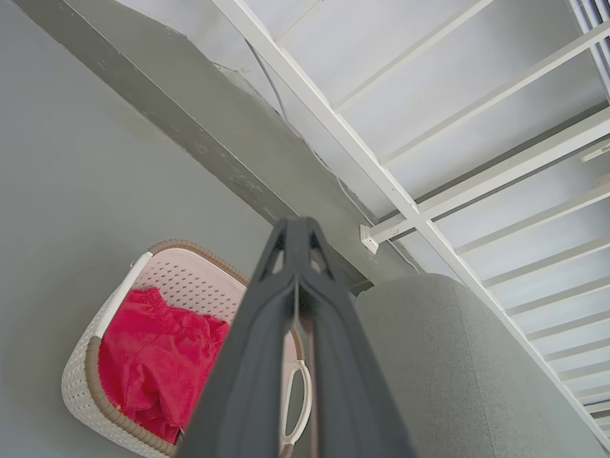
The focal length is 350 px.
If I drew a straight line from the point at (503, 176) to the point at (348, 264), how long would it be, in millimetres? My estimate is 430 millimetres.
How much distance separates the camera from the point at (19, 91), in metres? Around 0.497 metres.
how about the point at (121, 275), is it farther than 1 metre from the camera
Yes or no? no
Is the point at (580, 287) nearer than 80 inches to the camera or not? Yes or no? yes
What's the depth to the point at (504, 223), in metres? 1.127 metres from the camera.
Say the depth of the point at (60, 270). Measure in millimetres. It's about 450 millimetres away.
